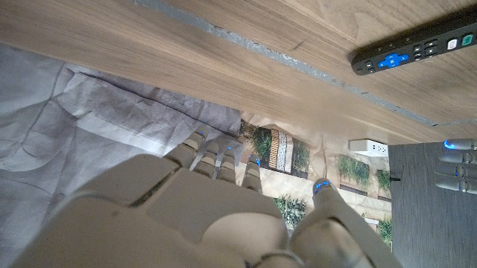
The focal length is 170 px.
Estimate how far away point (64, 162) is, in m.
0.34
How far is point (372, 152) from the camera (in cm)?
66.3
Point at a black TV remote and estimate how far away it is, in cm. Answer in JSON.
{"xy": [418, 44], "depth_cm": 18.2}
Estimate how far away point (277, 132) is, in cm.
55.1
